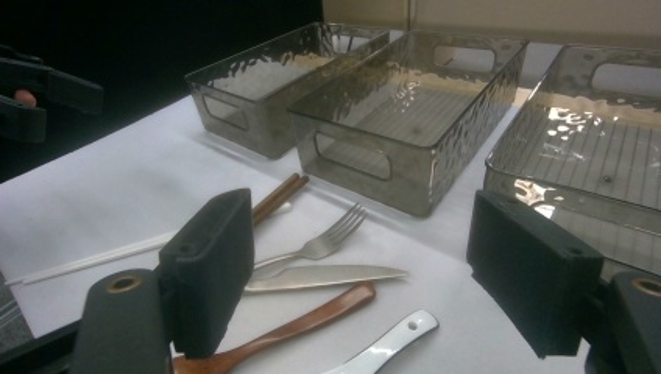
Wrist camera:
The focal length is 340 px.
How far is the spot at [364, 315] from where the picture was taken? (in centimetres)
23.7 cm

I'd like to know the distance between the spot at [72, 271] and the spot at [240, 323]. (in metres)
0.181 m

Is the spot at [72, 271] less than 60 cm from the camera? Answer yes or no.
yes

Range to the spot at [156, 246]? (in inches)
12.4 in

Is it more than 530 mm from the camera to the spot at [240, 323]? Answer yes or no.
no

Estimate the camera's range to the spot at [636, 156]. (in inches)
12.9 in

